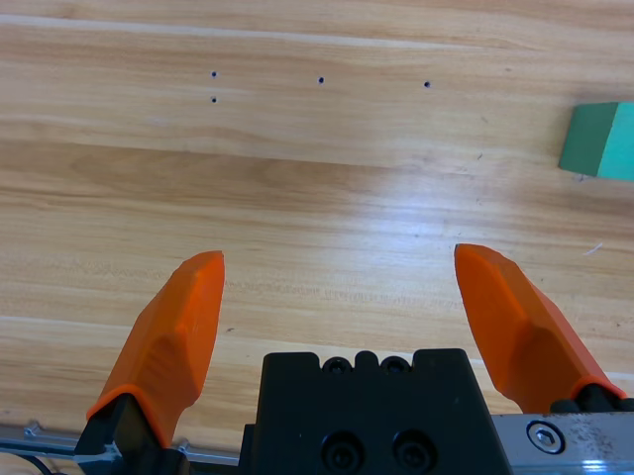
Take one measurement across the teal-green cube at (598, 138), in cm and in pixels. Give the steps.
Real span ≈ 4.2 cm
Endpoints: (596, 175), (600, 104)
Span in the image = √((600 - 596)² + (175 - 104)²) = 71 px
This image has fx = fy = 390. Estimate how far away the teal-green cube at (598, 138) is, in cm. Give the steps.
Depth = focal length × real span / span in the image = 390 × 4.2 / 71 = 23.1 cm
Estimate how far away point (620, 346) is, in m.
0.289
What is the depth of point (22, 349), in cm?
32.3
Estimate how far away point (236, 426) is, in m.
0.332
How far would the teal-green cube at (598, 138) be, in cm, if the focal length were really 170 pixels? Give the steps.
Depth = focal length × real span / span in the image = 170 × 4.2 / 71 = 10.1 cm
